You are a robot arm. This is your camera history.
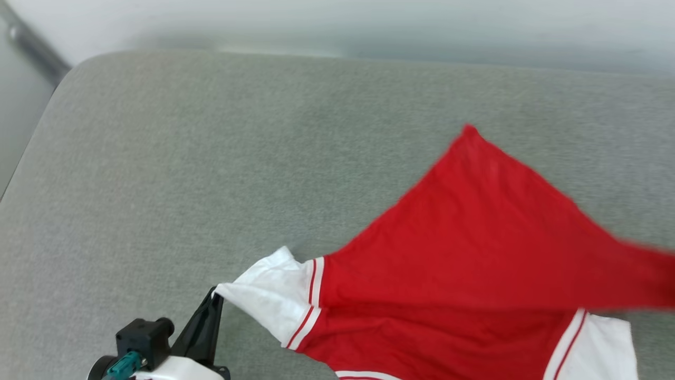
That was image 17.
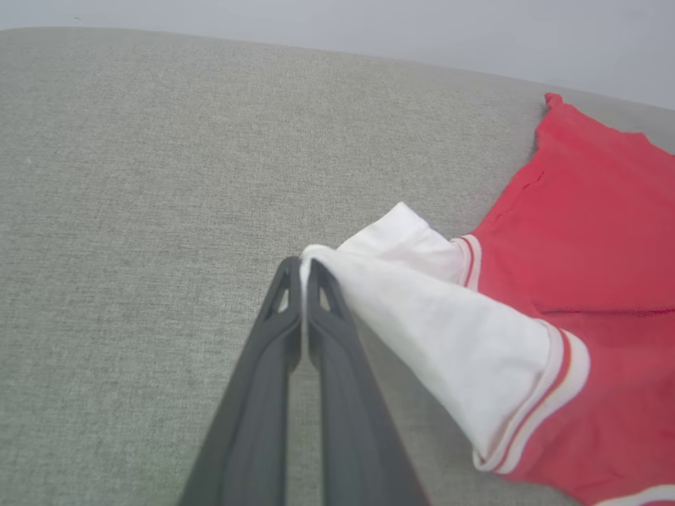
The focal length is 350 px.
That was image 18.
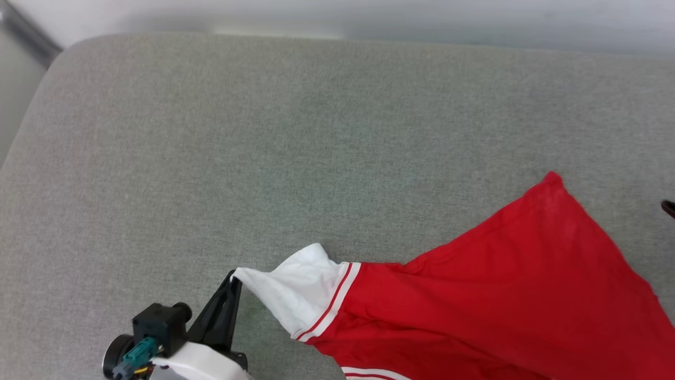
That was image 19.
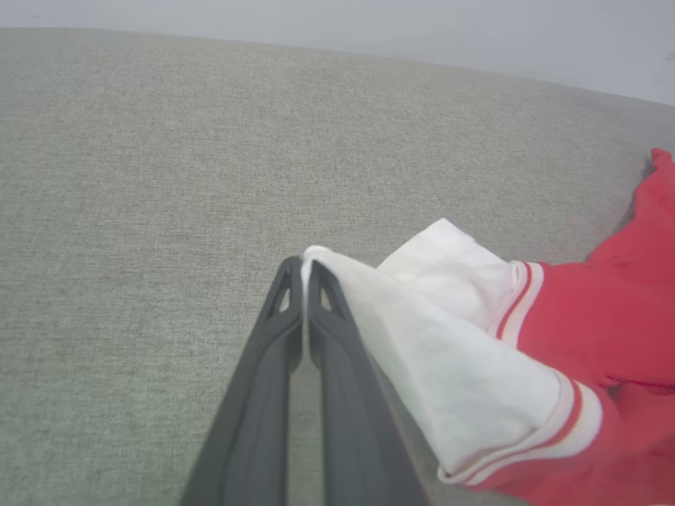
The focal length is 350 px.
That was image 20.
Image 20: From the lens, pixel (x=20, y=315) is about 0.14 meters away.
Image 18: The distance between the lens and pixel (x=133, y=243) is 0.17 meters.
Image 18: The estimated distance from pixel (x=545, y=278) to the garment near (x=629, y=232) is 0.10 meters.
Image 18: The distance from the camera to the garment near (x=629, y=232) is 0.24 meters.
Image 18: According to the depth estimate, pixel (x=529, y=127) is 0.32 meters from the camera.
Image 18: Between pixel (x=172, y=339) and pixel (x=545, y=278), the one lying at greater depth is pixel (x=545, y=278).
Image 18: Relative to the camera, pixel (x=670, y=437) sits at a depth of 0.16 meters.
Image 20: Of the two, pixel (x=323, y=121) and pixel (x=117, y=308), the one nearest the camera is pixel (x=117, y=308).
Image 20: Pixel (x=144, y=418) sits 0.13 meters from the camera.
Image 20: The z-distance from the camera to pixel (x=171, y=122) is 0.23 meters.
